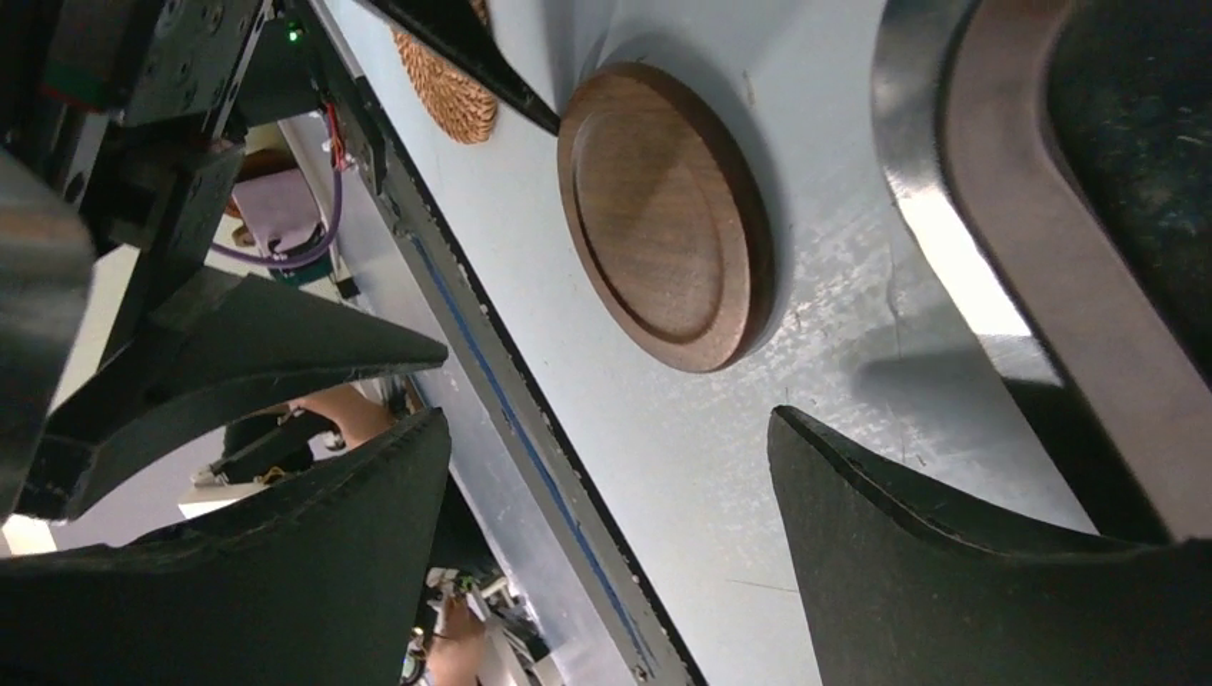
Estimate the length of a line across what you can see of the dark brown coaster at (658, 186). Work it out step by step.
Actual size ~ 8.4 cm
Opposite edges: (598, 73), (734, 361)
Size in the image = sqrt((734 - 598)**2 + (361 - 73)**2) = 318 px
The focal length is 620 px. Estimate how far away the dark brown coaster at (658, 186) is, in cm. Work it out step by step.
Distance = focal length * actual size / size in the image = 620 * 8.4 / 318 = 16.4 cm
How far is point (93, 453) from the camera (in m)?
0.112
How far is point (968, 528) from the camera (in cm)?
7.5
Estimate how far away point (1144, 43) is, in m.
0.074
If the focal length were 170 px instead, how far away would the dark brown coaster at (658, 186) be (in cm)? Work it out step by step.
Distance = focal length * actual size / size in the image = 170 * 8.4 / 318 = 4.5 cm
